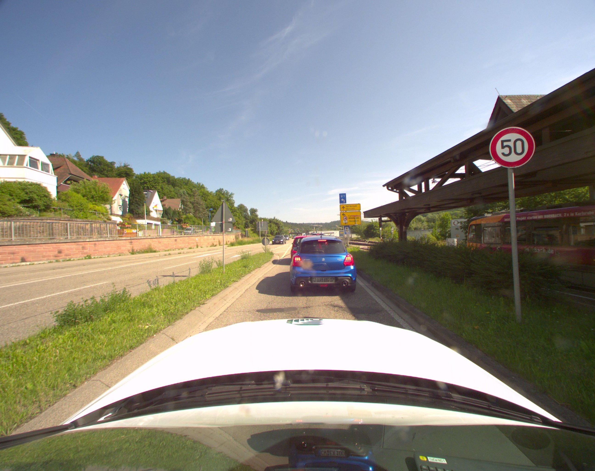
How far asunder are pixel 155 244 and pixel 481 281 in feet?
74.0

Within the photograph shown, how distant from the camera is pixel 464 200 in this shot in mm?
8283

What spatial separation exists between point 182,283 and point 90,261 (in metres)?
10.7

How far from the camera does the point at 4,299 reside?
18.6ft

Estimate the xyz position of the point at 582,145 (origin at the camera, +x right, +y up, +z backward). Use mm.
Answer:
(4503, 1407, -3570)

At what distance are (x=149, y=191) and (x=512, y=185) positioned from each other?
81.9 meters

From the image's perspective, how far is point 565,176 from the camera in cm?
512

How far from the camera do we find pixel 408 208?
10528mm

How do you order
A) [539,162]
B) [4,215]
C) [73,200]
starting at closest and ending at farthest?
[539,162] < [4,215] < [73,200]

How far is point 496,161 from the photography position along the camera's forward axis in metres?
3.35

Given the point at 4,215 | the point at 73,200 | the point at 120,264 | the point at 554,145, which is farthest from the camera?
the point at 73,200

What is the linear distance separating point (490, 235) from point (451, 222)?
5346 cm

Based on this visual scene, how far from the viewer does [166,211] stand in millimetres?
58843

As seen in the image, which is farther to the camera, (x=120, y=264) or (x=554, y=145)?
(x=120, y=264)

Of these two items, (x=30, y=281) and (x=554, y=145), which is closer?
(x=554, y=145)

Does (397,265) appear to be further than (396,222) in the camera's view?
No

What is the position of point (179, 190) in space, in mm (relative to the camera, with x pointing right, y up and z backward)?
(-39695, 13901, -72267)

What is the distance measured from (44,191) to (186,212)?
190 feet

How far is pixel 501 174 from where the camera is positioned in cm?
529

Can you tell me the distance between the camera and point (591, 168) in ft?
14.9

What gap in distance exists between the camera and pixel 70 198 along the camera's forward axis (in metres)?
21.3

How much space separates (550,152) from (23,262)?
20.6 metres

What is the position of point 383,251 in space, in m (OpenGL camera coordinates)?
(3.79, -0.81, -10.34)
